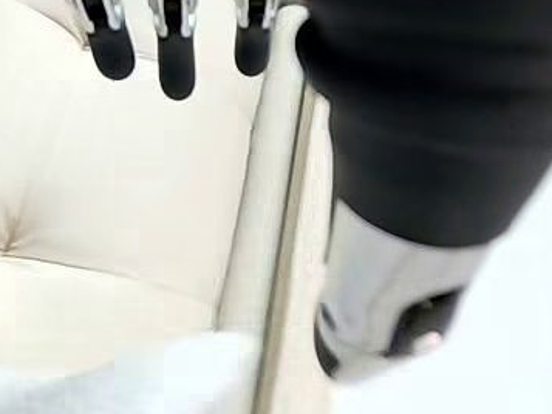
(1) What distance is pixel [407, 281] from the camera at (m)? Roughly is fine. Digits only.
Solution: 0.07
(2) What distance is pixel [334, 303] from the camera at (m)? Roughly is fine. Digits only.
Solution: 0.08
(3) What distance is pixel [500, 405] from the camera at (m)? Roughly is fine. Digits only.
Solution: 0.52
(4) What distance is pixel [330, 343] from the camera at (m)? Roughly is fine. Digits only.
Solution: 0.09
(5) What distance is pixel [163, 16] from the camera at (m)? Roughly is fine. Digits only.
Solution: 0.15
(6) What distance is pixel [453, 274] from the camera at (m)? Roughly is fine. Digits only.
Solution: 0.07
